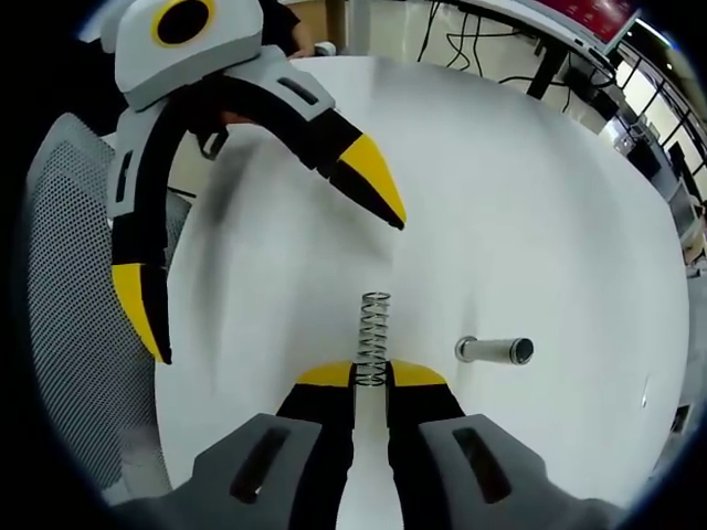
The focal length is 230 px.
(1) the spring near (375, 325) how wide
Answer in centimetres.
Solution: 1.5 centimetres
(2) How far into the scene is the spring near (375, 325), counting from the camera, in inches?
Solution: 4.9 inches
